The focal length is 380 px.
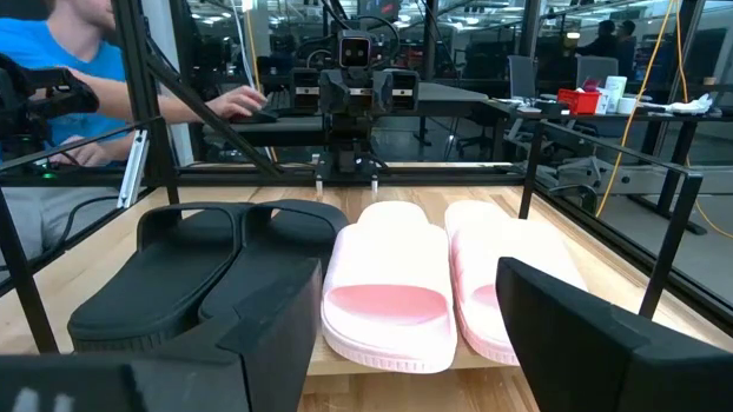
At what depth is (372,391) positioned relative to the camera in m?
0.297

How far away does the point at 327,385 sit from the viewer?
0.299 metres

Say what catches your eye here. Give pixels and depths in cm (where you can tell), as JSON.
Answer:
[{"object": "slides", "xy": [388, 294], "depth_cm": 25.9}, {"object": "table", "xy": [408, 194]}]

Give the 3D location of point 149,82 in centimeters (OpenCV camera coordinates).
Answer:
(-37.7, -21.4, 67.0)

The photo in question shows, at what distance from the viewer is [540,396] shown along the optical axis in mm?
82

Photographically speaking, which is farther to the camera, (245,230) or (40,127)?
(40,127)

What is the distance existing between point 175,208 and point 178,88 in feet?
1.324

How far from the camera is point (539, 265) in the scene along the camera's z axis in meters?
0.293

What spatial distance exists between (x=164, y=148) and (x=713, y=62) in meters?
4.695

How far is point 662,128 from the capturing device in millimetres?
3553

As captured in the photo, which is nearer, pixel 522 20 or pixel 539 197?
pixel 539 197

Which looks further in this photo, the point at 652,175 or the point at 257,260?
the point at 652,175

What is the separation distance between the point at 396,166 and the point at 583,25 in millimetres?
3499

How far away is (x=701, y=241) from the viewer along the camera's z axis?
100.83 inches

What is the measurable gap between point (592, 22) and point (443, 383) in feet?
13.322

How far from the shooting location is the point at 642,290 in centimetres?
42.8

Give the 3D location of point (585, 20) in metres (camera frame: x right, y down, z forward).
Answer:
(1.967, -1.672, 3.366)

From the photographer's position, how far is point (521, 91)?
11.231 feet
